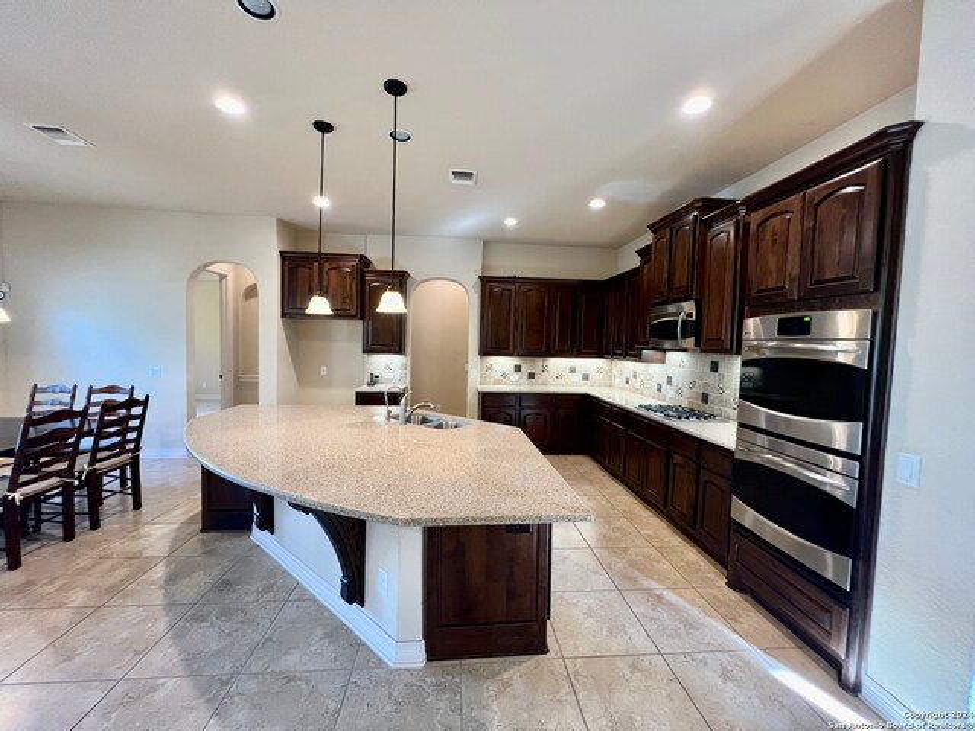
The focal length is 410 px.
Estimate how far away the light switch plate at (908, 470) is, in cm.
157.8
